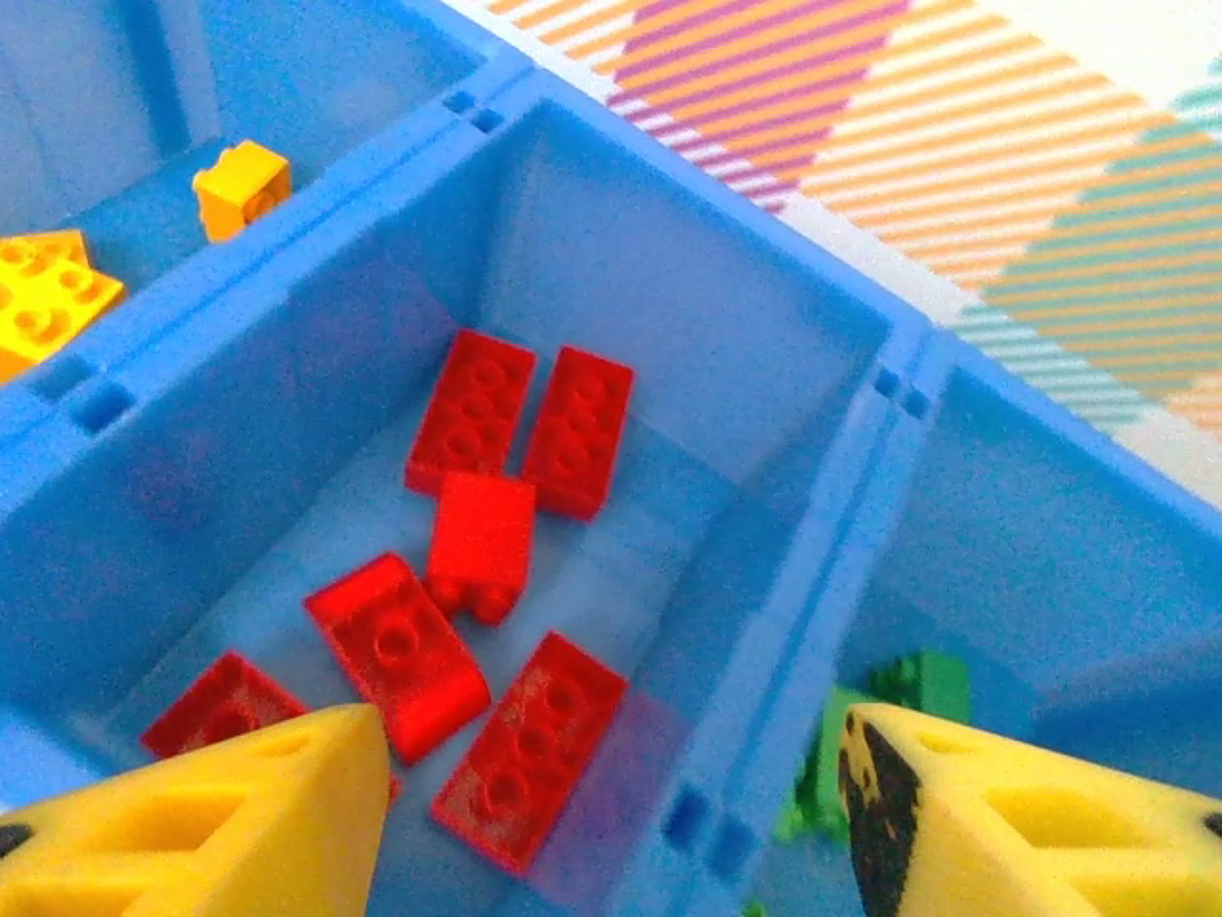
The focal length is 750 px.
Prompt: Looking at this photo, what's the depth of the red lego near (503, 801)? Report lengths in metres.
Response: 0.218 m.

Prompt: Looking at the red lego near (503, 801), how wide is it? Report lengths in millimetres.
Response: 31 mm.

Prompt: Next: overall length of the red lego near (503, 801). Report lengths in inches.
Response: 2.5 in.

